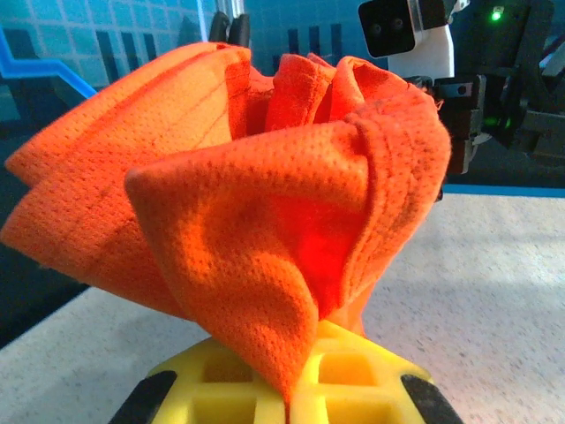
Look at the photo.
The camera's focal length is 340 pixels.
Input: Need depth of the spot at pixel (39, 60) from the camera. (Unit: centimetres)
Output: 37.3cm.
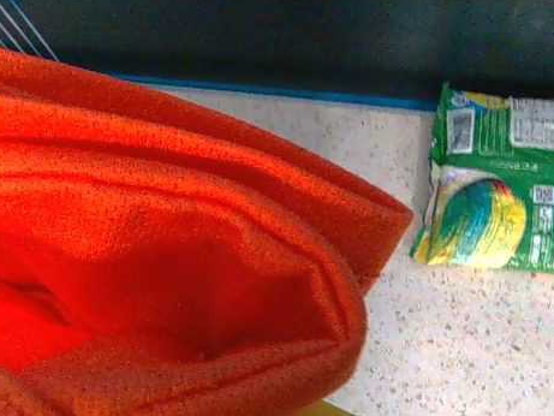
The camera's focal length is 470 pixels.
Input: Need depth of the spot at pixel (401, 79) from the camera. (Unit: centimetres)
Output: 37.3cm.
